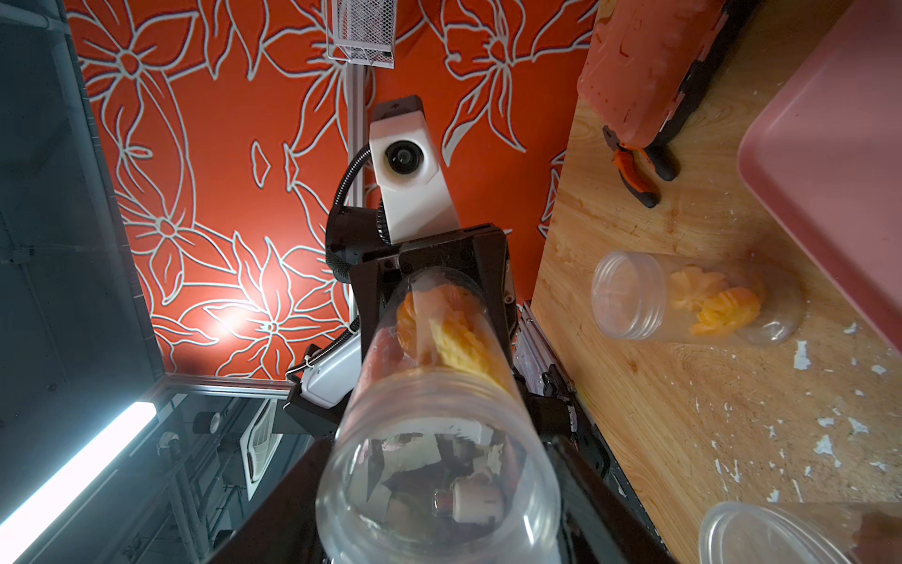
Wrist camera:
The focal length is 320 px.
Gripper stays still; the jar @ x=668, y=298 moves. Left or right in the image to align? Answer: left
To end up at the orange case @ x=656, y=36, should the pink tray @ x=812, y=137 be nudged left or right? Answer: left
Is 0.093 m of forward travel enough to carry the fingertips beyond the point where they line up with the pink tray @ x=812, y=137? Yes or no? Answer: no
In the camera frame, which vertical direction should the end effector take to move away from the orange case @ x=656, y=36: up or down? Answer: down
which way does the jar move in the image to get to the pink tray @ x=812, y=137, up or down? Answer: up
